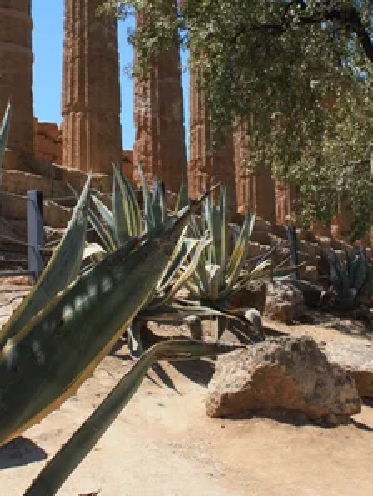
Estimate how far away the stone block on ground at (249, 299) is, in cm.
782.8
